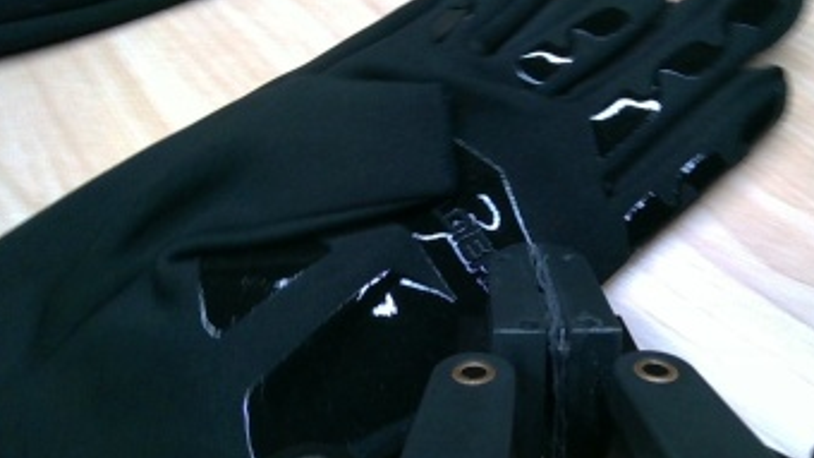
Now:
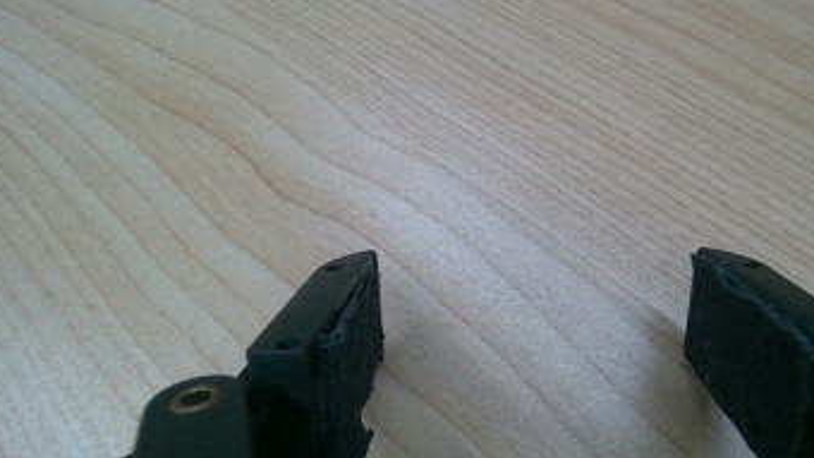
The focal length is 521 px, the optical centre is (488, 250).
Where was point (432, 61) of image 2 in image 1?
out of view
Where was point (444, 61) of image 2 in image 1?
out of view
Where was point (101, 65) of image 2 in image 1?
out of view
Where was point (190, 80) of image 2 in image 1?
out of view
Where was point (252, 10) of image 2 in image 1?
out of view
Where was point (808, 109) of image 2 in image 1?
out of view
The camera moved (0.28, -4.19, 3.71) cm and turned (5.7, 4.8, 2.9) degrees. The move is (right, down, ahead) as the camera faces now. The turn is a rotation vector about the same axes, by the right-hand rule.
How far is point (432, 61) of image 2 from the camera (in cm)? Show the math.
Same point in image 1: out of view, so can't triangulate
Estimated depth ≈ 15.2 cm
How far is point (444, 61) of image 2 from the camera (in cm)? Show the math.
Same point in image 1: out of view, so can't triangulate
Estimated depth ≈ 15.2 cm
